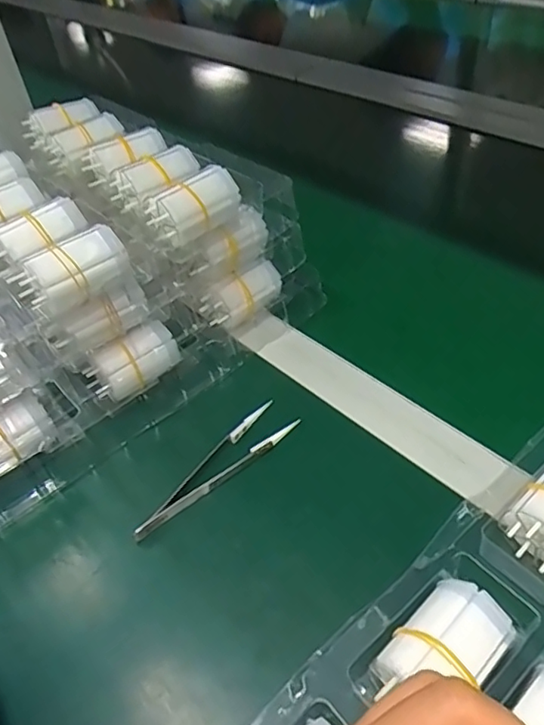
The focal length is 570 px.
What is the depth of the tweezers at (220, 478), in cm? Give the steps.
Opposite edges: (135, 540), (297, 419)
Real size across the line of sight ≈ 12.8 cm
Size in pixels = √((297 − 135)² + (540 − 419)²) = 202 px
Distance from the camera = focal length × real size / size in pixels = 570 × 12.8 / 202 = 36.1 cm
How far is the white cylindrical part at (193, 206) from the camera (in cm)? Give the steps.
Opposite edges: (154, 230), (235, 182)
Real size across the line of sight ≈ 6.4 cm
Size in pixels = √((235 − 154)² + (230 − 182)²) = 94 px
Distance from the camera = focal length × real size / size in pixels = 570 × 6.4 / 94 = 38.8 cm
